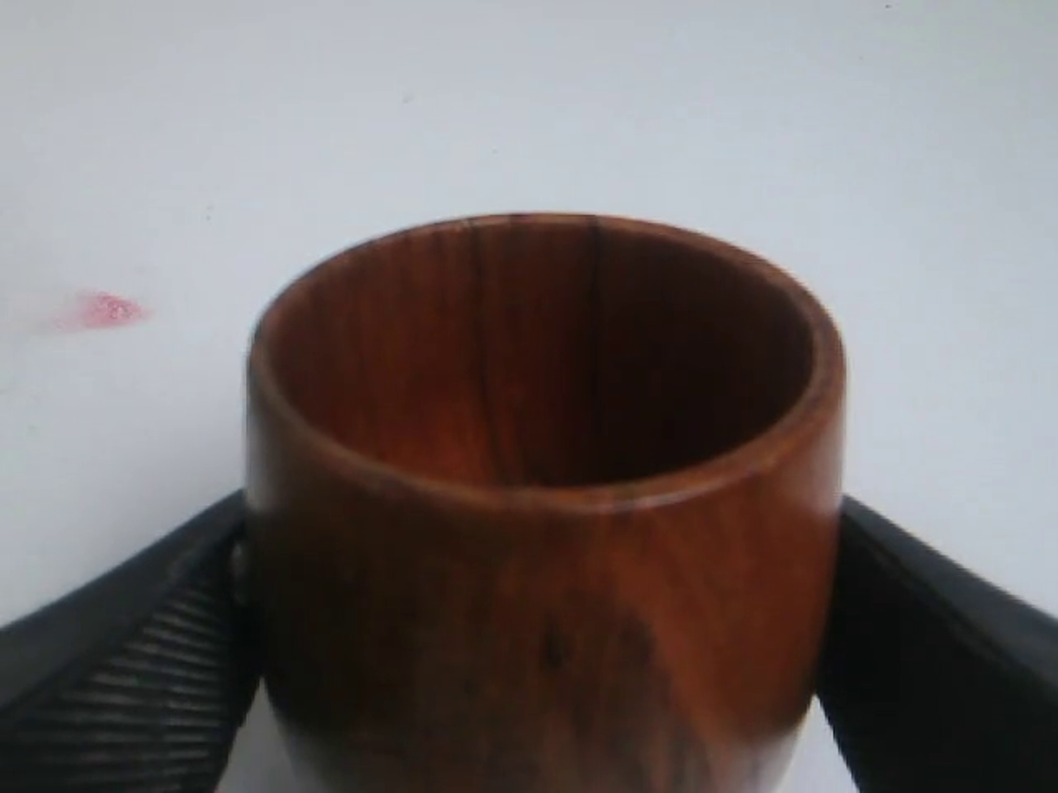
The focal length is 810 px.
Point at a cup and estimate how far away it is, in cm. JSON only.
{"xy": [546, 436], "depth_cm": 13.5}
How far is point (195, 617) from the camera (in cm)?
9.1
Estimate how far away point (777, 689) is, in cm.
8.6
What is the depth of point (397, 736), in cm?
7.9
